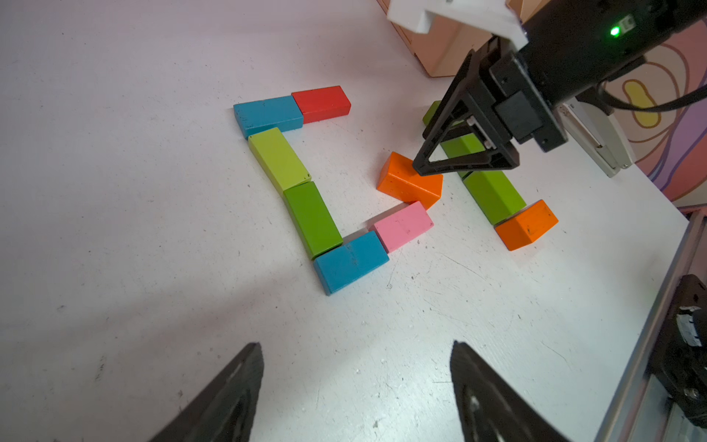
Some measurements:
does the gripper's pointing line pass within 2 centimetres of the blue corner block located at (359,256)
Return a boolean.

false

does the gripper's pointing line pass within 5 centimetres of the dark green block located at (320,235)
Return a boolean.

true

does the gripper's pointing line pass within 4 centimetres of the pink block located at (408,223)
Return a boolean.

false

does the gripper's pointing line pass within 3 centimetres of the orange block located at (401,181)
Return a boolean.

false

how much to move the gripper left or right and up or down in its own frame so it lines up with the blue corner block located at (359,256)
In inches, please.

0.2 right and 1.3 down

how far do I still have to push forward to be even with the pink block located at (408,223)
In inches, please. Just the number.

5.8

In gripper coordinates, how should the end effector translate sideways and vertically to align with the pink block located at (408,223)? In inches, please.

2.0 right and 0.9 down

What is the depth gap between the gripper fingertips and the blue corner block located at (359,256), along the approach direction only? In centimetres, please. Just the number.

10.9

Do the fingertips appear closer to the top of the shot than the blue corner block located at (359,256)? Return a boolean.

false

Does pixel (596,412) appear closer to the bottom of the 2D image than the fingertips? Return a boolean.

true

